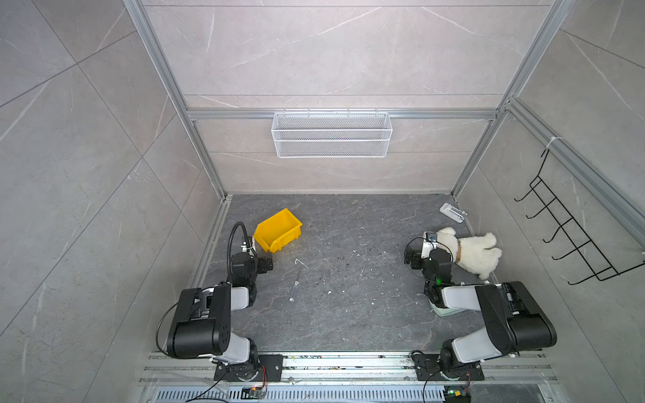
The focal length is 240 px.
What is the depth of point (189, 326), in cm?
45.1
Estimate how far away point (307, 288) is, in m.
0.918
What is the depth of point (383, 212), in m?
1.158
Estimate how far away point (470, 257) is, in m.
0.919
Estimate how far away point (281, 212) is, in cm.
105.8
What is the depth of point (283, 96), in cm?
89.9
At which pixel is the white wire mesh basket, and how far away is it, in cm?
(309, 137), 102.9 cm
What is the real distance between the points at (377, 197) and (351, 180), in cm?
15.7
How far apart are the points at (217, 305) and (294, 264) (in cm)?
51.1
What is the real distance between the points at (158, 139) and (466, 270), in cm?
119.7
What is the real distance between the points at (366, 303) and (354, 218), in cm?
39.4
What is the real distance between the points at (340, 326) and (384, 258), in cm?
32.6
